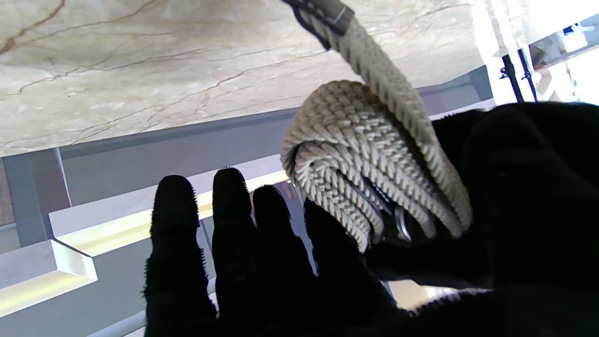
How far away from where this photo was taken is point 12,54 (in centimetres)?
16.1

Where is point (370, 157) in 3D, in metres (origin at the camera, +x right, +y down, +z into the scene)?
(0.021, -0.003, 0.074)

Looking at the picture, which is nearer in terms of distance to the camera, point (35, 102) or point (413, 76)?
point (35, 102)

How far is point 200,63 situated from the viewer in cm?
24.9

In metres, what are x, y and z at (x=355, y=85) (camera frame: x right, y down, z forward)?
(0.017, -0.024, 0.076)

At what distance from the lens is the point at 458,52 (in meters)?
0.511

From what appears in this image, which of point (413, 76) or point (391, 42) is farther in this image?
point (413, 76)

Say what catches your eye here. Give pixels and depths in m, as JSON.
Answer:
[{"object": "coil", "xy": [365, 154], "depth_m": 0.074}]

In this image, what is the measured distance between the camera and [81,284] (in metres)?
0.308

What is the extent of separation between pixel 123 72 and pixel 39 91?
0.220 ft

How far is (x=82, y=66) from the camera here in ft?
0.642

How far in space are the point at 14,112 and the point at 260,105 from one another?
0.297m

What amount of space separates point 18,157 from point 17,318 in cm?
19.2

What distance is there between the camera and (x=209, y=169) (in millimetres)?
418

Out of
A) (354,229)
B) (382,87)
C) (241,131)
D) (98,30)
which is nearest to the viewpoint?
(382,87)

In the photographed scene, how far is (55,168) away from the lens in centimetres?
33.3

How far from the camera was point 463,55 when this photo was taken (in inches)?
21.72

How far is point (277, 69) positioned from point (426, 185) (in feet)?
0.930
